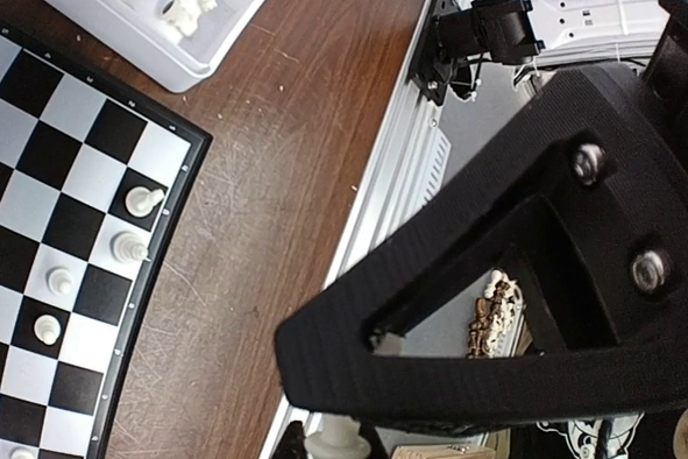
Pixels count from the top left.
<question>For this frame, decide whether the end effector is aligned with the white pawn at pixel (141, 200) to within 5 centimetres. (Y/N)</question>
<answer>N</answer>
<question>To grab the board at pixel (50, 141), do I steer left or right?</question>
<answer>left</answer>
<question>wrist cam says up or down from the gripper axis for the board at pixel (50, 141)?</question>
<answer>up</answer>
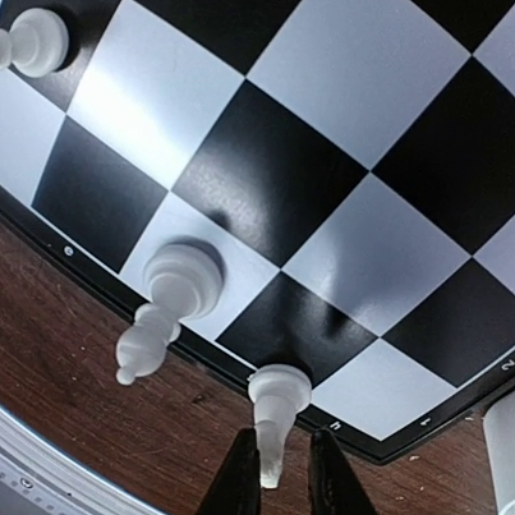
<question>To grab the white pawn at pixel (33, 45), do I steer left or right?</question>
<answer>left</answer>
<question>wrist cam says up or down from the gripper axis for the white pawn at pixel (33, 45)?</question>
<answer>up</answer>
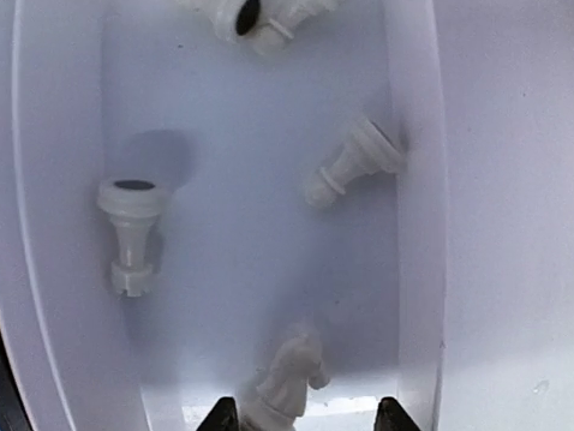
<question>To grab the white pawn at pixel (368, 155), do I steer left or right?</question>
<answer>right</answer>
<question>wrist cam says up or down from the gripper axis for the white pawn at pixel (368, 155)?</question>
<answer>up</answer>
